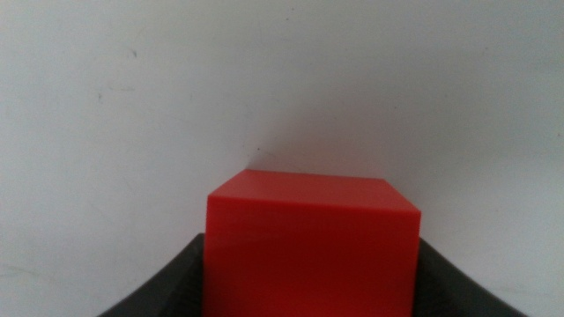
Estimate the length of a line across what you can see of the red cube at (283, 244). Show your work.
Real span ~ 5.1 cm
Edge pixels: (205, 243), (418, 247)
Span in the image = sqrt((418 - 205)**2 + (247 - 243)**2) = 213 px
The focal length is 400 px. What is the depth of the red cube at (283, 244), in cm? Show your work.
Distance = focal length * real span / span in the image = 400 * 5.1 / 213 = 9.6 cm
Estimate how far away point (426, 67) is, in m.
0.13
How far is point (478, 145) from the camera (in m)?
0.13
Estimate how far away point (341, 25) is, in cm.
12.9
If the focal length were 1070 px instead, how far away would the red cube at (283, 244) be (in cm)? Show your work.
Distance = focal length * real span / span in the image = 1070 * 5.1 / 213 = 25.6 cm
